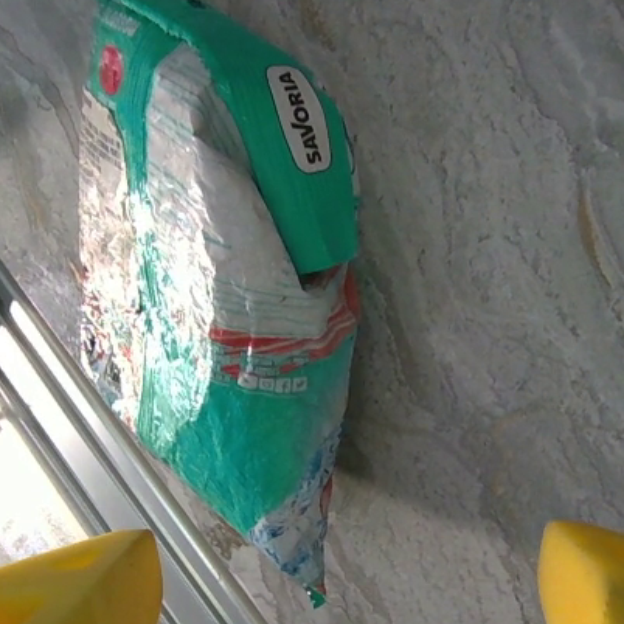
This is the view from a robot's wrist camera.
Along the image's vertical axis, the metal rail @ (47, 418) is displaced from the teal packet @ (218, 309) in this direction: down.
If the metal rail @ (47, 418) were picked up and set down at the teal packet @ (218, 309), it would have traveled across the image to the right.
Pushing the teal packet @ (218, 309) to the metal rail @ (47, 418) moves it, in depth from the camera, farther
